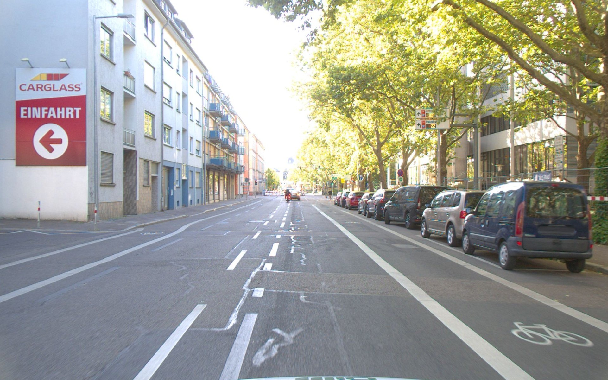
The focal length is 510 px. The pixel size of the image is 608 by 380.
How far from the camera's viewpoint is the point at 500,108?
3491 cm

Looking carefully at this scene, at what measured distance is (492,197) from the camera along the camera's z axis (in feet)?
38.5

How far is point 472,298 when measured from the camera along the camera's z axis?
7309 millimetres

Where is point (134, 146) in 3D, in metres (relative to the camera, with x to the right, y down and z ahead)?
(-9.89, -2.19, 28.99)

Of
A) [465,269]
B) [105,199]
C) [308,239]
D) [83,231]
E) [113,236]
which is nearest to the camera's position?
[465,269]

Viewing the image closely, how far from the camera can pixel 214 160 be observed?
5384 cm

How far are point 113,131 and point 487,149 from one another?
43.7 meters

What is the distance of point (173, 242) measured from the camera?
14511 mm

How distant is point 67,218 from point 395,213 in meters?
14.5

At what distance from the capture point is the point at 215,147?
189ft

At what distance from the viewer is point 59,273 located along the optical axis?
934 cm

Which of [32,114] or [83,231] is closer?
[83,231]

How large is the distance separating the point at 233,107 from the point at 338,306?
71.6 m

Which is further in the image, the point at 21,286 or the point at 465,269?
the point at 465,269

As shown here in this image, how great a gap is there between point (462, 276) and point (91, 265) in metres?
7.19

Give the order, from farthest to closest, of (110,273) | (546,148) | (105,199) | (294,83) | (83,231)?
(294,83)
(546,148)
(105,199)
(83,231)
(110,273)

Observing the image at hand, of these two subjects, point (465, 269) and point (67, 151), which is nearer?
point (465, 269)

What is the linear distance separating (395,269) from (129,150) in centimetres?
2289

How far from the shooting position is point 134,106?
29033mm

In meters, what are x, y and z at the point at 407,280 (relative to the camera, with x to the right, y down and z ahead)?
(1.66, 1.50, 8.65)

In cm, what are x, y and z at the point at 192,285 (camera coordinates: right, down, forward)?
(-181, 146, 795)

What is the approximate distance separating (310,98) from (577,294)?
44309 mm

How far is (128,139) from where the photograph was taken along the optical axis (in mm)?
27799
